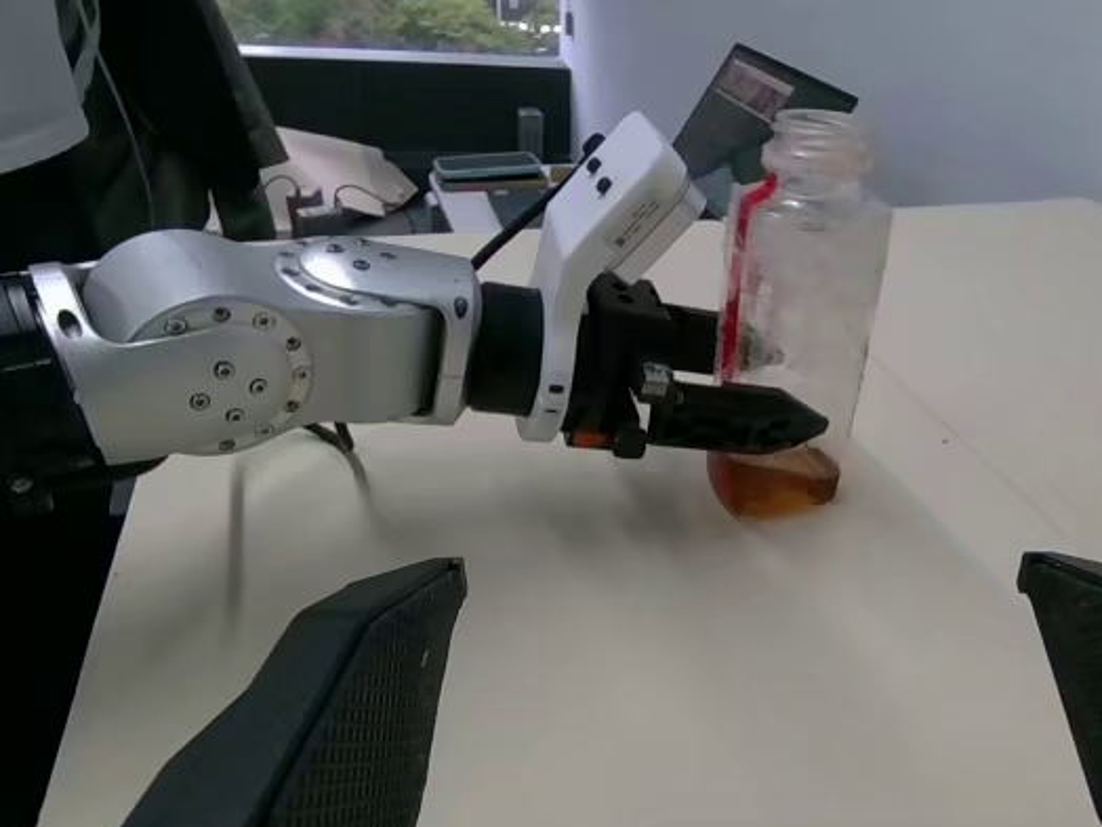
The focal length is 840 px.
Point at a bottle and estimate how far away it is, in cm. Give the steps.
Location: (806, 243)
Opposite edges: (785, 515), (818, 112)
Size in pixels = sqrt((818 - 785)**2 + (515 - 112)**2) = 404 px
Real size ~ 16.3 cm
Distance from the camera = focal length * real size / size in pixels = 840 * 16.3 / 404 = 33.9 cm
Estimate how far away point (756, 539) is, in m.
0.353
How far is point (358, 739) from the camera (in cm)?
7.1
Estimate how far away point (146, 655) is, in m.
0.284
